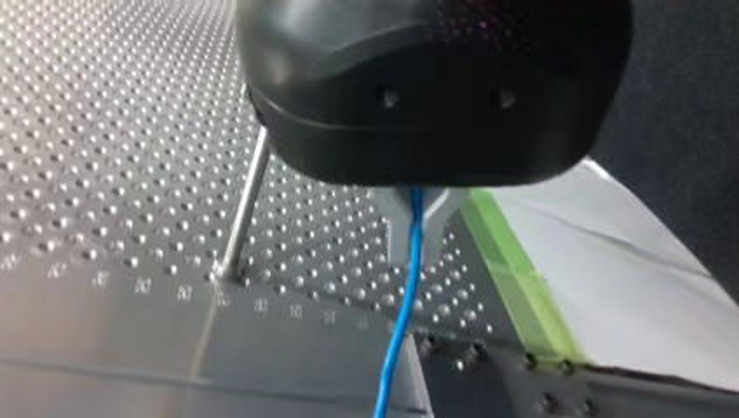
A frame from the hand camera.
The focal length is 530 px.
- Taking depth into account, what's the distance between the point at (649, 40) and the point at (311, 373)?
- About 0.772 m.
- Taking depth into account, what's the distance between the point at (173, 140) and the point at (382, 242)?
- About 0.173 m.
- Taking depth into account, what's the distance between the plain metal post at (243, 209) and the point at (321, 295)?
- About 0.072 m.
- Taking depth into account, what's the distance between the point at (166, 175) and the point at (589, 164)?
- About 0.676 m.
- Quick one: depth of the plain metal post at (243, 209)?
- About 0.280 m.
- Could you estimate how far the point at (321, 295) is from the camera?
- About 0.315 m.
- Tell me the distance from the viewpoint to the point at (166, 175).
- About 0.353 m.
- What depth would a depth sensor at the camera report for the point at (649, 40)?
- About 0.794 m.
